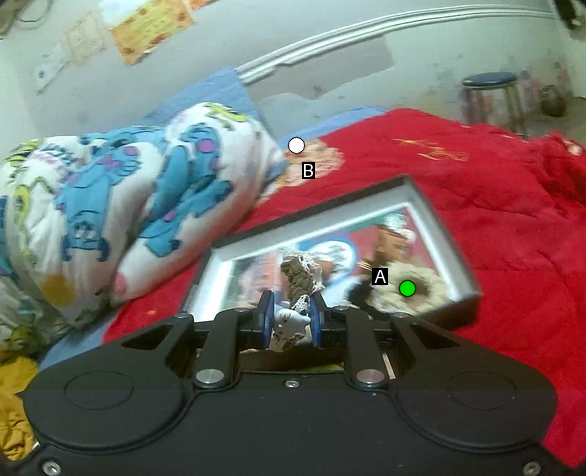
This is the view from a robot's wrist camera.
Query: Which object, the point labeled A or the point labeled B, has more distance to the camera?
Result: The point labeled B
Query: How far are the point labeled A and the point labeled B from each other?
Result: Approx. 678 mm
